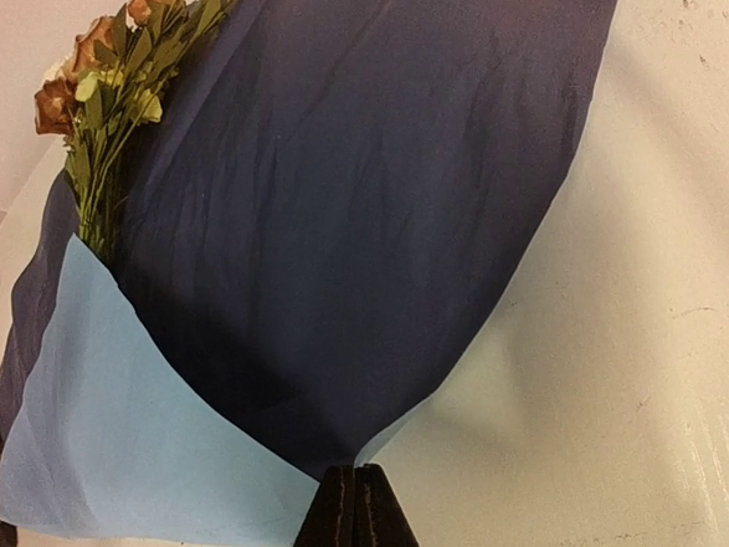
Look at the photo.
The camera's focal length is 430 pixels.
Relative to the camera, pixel (185, 208) is deeper than pixel (390, 245) by 7.3 cm.
From the look of it, pixel (412, 407) is 13.6 cm from the camera.
Pixel (484, 440) is at a depth of 12.1 cm.
Comparing how far pixel (324, 219) and pixel (599, 231) are from the camera, the farther is pixel (324, 219).
Looking through the camera, pixel (440, 330) is about 13.8 cm away.
